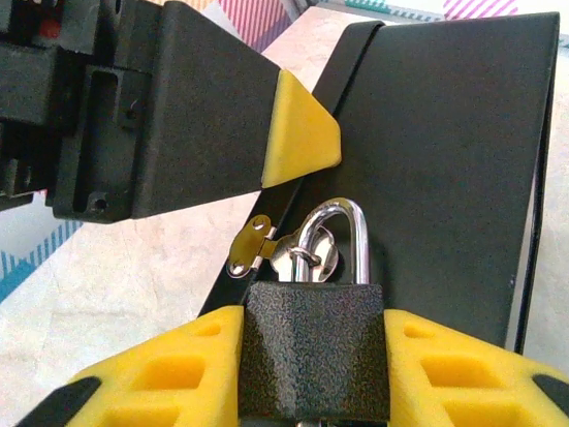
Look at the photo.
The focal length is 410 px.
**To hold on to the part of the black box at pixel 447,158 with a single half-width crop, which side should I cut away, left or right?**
left

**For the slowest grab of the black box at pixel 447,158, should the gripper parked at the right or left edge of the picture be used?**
left

